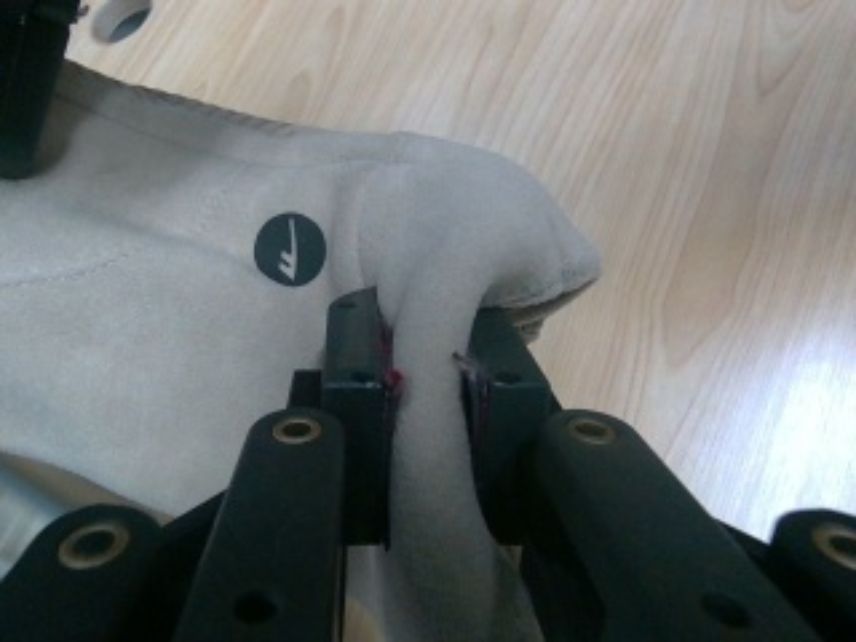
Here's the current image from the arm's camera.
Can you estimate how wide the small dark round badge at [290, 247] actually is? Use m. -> 0.014 m
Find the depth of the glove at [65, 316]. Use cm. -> 10.5 cm
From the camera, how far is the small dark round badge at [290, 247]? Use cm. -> 11.6 cm
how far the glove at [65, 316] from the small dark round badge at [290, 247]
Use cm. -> 4.3 cm
